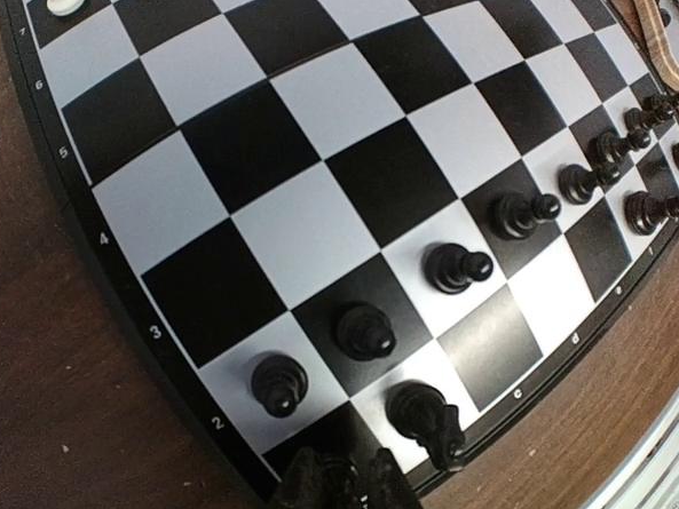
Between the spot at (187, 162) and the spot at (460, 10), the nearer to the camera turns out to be the spot at (187, 162).
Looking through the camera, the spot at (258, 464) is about 10.1 cm away.
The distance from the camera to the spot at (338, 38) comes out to 11.6 cm.
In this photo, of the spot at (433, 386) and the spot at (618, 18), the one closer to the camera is the spot at (433, 386).
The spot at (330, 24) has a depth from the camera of 11.6 cm.
